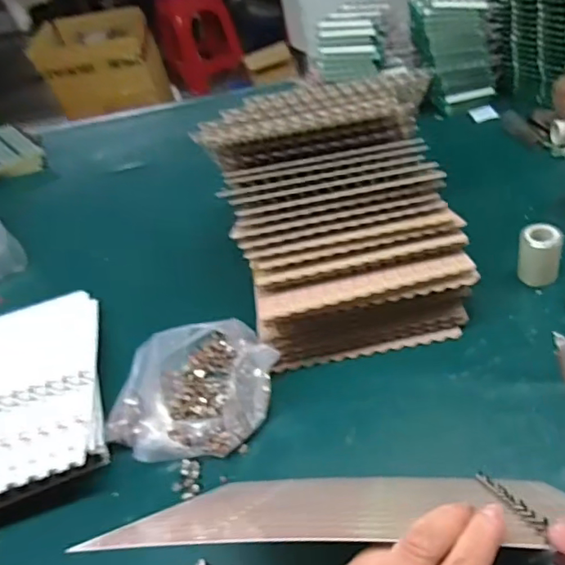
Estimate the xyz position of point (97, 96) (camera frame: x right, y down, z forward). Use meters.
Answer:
(-0.670, -0.712, 2.426)

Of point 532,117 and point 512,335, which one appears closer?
point 512,335

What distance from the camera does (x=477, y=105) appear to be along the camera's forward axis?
39.20 inches

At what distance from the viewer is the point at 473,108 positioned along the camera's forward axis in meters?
0.997

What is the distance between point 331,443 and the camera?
52.4cm

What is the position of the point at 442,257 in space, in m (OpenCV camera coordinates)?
(0.189, -0.027, 0.589)

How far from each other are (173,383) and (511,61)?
0.837 m

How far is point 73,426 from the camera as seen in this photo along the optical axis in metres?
0.587

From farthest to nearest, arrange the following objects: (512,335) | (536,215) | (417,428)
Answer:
(536,215) → (512,335) → (417,428)

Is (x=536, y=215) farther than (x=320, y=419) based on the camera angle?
Yes

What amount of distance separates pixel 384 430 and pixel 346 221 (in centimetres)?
24.0

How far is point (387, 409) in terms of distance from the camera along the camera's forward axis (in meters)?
0.538

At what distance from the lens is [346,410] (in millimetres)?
548

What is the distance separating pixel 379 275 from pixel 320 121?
7.57 inches

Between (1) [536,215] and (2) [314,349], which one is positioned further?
(1) [536,215]

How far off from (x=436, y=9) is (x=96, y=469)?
861mm

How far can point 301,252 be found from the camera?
61.2 centimetres

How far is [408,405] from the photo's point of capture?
53.7cm

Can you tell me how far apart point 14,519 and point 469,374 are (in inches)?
18.43

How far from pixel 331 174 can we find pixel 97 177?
22.18 inches

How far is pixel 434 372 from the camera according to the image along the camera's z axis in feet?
1.849

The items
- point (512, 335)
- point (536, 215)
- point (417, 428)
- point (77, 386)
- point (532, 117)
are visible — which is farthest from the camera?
point (532, 117)

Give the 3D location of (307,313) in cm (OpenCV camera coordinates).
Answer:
(3.5, 3.6, 57.5)
